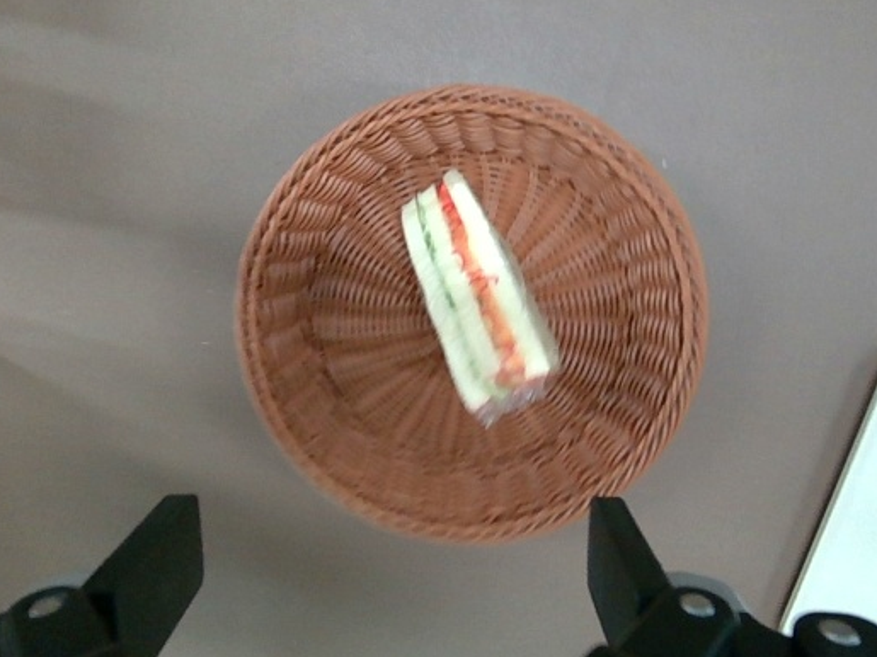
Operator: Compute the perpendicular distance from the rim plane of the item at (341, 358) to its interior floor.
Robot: 4.7 cm
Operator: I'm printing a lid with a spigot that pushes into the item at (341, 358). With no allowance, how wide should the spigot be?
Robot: 27.4 cm
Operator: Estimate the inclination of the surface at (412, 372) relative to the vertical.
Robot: 88°
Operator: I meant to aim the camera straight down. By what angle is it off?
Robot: 14°
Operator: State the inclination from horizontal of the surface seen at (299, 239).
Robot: 62°
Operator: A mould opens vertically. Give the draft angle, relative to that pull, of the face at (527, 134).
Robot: 26°
